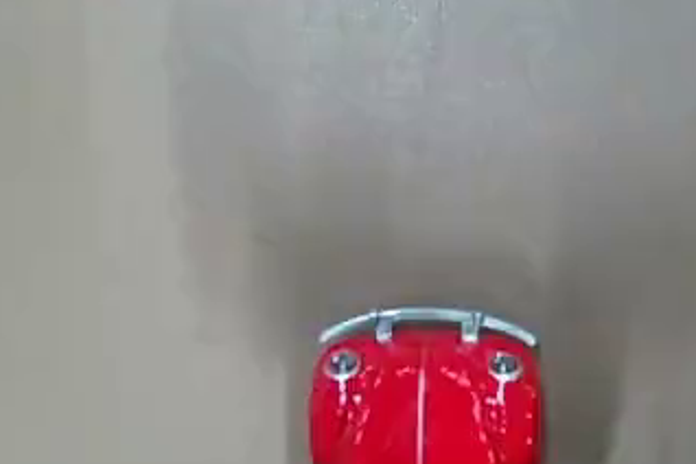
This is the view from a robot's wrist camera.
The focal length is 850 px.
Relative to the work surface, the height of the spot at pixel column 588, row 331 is 0.0 cm.
